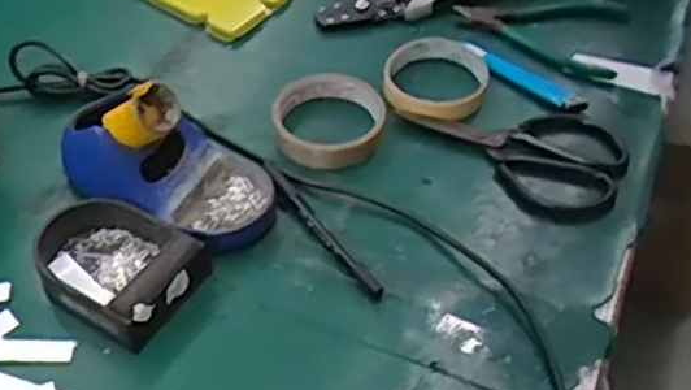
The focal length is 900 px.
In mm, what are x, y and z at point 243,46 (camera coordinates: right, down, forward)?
(-85, -125, 750)

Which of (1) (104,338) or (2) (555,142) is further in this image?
(2) (555,142)

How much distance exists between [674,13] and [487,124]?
209 mm

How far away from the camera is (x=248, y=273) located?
58.9cm

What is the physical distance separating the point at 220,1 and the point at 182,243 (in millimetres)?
273

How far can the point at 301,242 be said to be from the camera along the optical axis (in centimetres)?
60.6

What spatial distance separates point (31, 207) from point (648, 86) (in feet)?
1.563

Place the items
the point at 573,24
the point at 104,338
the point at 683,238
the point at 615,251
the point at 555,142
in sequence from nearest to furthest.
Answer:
the point at 104,338, the point at 615,251, the point at 555,142, the point at 573,24, the point at 683,238

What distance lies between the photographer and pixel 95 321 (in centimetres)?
55.3

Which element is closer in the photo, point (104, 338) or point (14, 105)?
point (104, 338)

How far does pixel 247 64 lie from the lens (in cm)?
74.6

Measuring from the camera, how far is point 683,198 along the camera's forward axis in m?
1.277

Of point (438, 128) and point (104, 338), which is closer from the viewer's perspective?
point (104, 338)

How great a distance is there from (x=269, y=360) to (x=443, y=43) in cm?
31.3

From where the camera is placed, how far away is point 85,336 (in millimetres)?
553

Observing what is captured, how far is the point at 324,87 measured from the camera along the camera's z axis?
694mm

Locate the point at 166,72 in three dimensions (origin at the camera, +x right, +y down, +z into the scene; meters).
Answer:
(-0.146, -0.100, 0.731)

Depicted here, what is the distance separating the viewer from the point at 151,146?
59.2 centimetres

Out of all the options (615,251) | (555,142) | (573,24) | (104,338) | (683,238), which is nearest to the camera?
(104,338)

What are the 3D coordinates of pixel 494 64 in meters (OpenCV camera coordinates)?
(0.120, -0.105, 0.718)

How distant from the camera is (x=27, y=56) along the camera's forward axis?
69.0cm

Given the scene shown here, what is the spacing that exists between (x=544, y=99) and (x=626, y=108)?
6.5cm

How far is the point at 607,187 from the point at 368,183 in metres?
0.172
